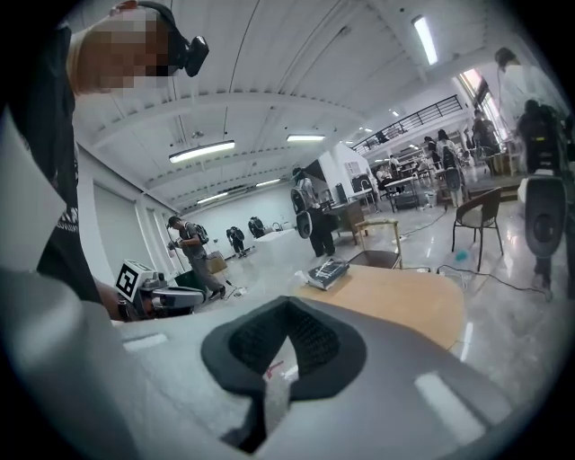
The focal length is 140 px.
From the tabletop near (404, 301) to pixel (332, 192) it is 5.00m.
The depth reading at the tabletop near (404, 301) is 0.46m.
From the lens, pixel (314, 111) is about 2.42m away.
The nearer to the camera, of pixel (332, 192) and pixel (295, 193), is pixel (295, 193).
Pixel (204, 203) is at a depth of 4.55m.
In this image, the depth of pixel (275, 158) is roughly 4.29m.
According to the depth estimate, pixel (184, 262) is 3.66m from the camera.
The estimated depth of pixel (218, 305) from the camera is 1.92m.
